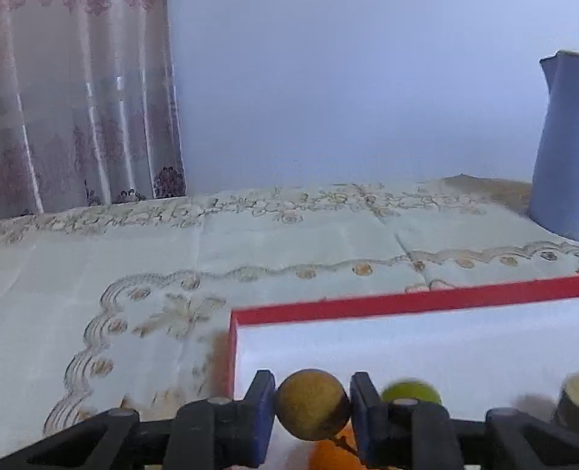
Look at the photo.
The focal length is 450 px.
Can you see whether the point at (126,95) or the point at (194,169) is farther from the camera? The point at (194,169)
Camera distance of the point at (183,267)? About 43.5 centimetres
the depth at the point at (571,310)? About 31.9 centimetres
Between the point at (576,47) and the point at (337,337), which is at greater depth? The point at (576,47)
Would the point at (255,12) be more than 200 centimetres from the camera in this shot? No
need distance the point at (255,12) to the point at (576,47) About 82.5 centimetres
